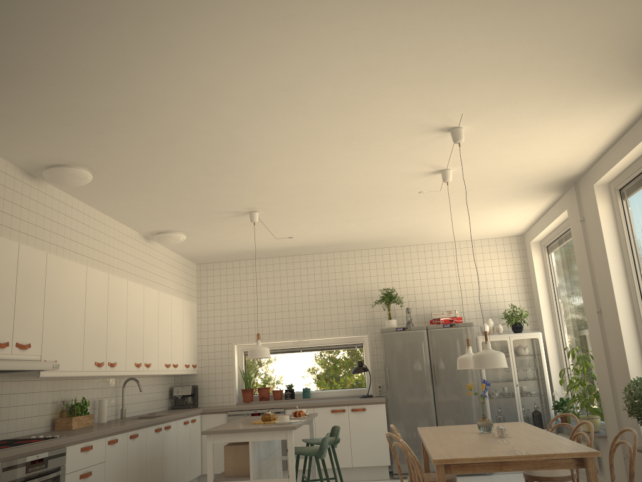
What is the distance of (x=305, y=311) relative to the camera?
25.0ft

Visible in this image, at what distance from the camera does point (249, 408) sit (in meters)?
6.84

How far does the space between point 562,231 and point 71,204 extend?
205 inches

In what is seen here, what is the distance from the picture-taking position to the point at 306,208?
18.5ft

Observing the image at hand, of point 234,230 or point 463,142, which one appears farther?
point 234,230

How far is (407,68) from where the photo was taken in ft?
10.3

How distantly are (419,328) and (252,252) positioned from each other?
2.39 m

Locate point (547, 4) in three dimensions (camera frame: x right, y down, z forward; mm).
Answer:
(1079, -1110, 2654)

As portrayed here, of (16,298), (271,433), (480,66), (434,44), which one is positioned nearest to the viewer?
(434,44)

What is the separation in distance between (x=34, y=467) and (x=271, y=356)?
13.9 feet

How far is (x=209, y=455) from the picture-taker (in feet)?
15.0

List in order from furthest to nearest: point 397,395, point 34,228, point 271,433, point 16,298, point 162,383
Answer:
point 162,383
point 397,395
point 271,433
point 34,228
point 16,298

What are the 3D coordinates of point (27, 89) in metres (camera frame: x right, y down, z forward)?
(-1.64, -0.82, 3.10)

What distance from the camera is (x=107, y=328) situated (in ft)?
17.2

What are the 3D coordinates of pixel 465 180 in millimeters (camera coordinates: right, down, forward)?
(1329, -519, 5114)

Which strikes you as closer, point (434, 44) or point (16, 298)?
point (434, 44)

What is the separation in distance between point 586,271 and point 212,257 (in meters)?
4.63

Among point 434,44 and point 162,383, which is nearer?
point 434,44

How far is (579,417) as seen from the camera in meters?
5.56

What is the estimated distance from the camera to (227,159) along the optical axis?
426cm

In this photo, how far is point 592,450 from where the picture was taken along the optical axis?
303 centimetres

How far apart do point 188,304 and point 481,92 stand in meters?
5.21

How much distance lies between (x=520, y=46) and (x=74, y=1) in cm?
223
